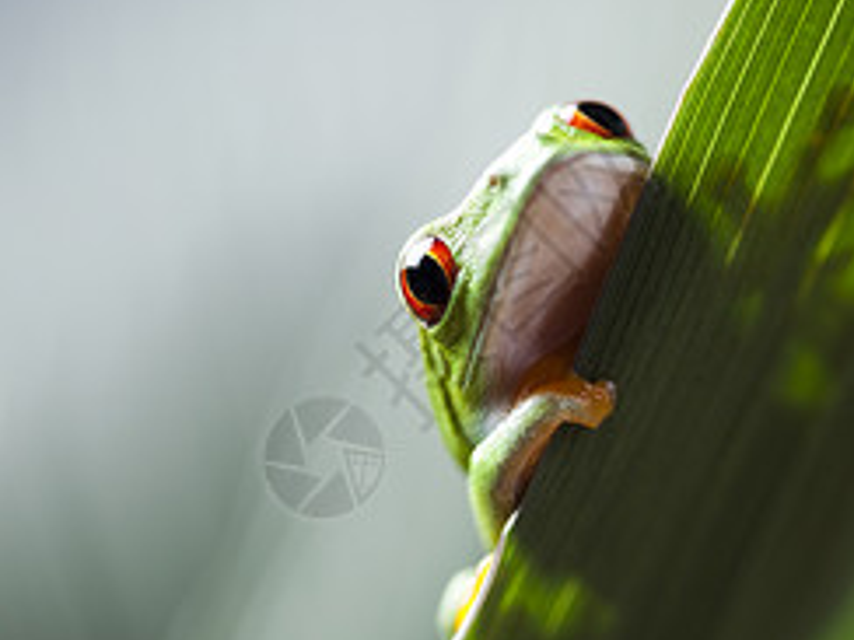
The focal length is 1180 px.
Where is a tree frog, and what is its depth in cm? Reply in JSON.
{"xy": [523, 299], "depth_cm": 6.6}
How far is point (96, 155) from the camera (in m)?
0.098
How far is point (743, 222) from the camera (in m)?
0.046
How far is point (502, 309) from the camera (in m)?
0.067
